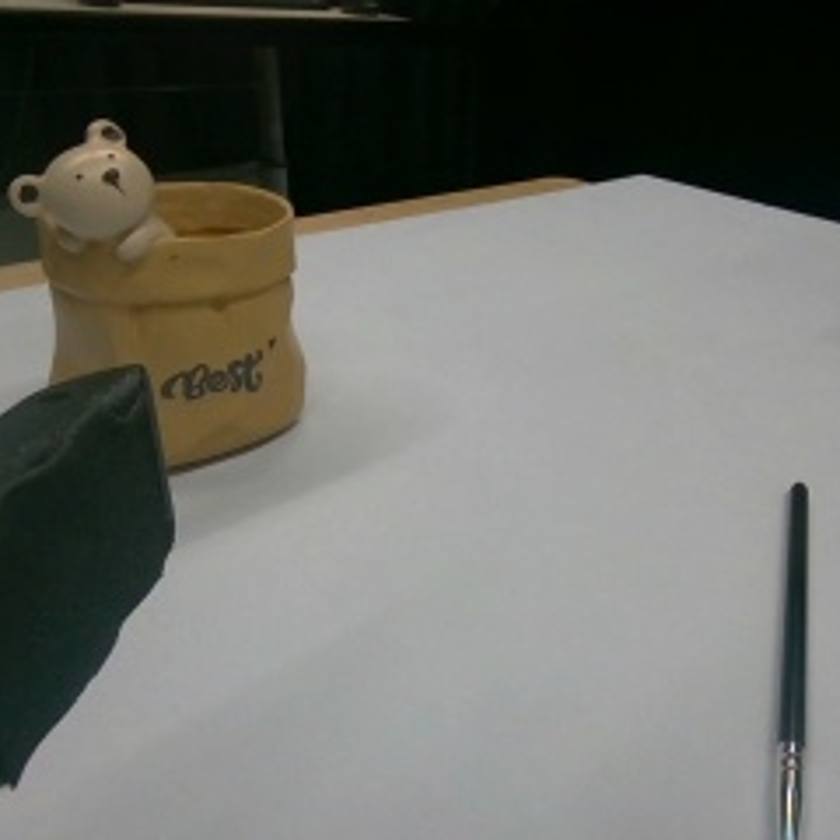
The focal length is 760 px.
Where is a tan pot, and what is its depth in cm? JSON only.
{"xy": [180, 313], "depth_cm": 22.4}
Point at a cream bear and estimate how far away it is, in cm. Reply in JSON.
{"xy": [92, 194], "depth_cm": 19.6}
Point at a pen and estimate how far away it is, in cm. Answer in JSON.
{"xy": [792, 656], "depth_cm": 19.1}
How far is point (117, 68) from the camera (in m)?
1.617
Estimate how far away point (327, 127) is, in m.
2.309
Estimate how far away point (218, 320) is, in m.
0.232
